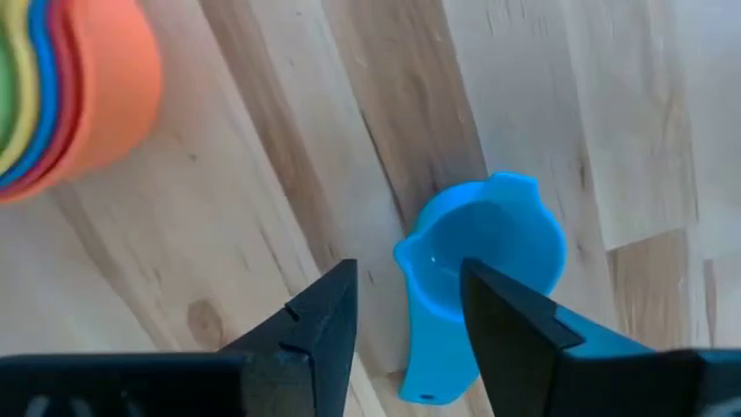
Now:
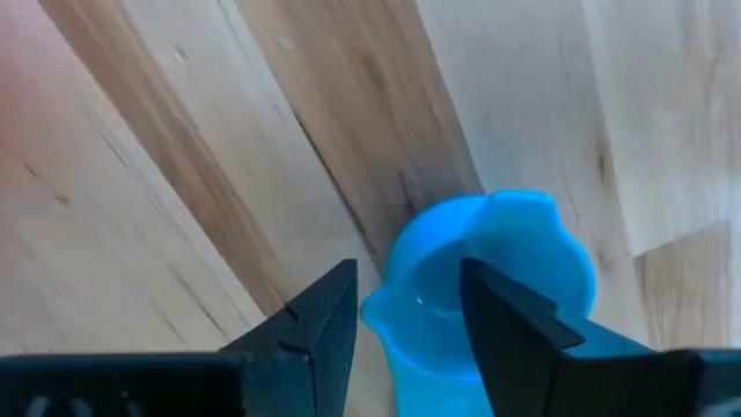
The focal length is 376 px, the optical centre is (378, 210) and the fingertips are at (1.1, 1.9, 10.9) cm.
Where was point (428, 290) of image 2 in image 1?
[442, 251]
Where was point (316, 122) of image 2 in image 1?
[374, 118]
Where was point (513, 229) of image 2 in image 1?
[507, 201]
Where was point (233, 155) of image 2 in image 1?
[314, 138]
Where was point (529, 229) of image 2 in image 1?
[519, 203]
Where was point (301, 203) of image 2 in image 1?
[356, 177]
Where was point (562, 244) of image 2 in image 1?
[542, 217]
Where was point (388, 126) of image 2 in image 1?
[424, 126]
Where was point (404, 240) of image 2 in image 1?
[426, 211]
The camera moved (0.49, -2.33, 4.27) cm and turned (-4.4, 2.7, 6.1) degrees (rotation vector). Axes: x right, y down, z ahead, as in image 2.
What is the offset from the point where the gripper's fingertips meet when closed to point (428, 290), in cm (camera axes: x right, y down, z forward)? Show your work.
Match in image 1: (442, 251)
Lens distortion: small
Without the rotation = (442, 251) rotated by (4.4, -2.7, -6.1) degrees = (426, 216)
Parallax in y = 216 − 290 = -74 px
Pixels from centre = 216 − 210 = 6 px
Depth = (focal length × move down − pixels from centre × move ahead) / parallax = (376 × (-2.33) − 6 × 4.27) / (-74) = (-876.08 − 25.62) / (-74) = -901.7 / (-74) = 12.2 cm
Right of the camera = (x − centre x) × depth / focal length = (428 − 378) × 12.2 / 376 = 1.6 cm
Down from the camera = (y − centre y) × depth / focal length = (290 − 210) × 12.2 / 376 = 2.6 cm
From the fingertips = (right, down, depth) − fingertips = (1.6, 2.6, 12.2) − (1.1, 1.9, 10.9) = (0.5, 0.7, 1.3) cm
Would closing now pinch that exact spot? maybe
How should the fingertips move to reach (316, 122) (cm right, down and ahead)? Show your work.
Match in image 1: (374, 118)
Lens distortion: small
Without the rotation = (374, 118) rotated by (4.4, -2.7, -6.1) degrees = (344, 88)
Parallax in y = 88 − 122 = -34 px
Pixels from centre = 88 − 210 = -122 px
Depth = (focal length × move down − pixels from centre × move ahead) / parallax = (376 × (-2.33) − (-122) × 4.27) / (-34) = (-876.08 − (-520.94)) / (-34) = -355.14 / (-34) = 10.4 cm
Right of the camera = (x − centre x) × depth / focal length = (316 − 378) × 10.4 / 376 = -1.7 cm
Down from the camera = (y − centre y) × depth / focal length = (122 − 210) × 10.4 / 376 = -2.4 cm
From the fingertips = (right, down, depth) − fingertips = (-1.7, -2.4, 10.4) − (1.1, 1.9, 10.9) = (-2.8, -4.3, -0.5) cm
Would closing now pinch that exact spot? no
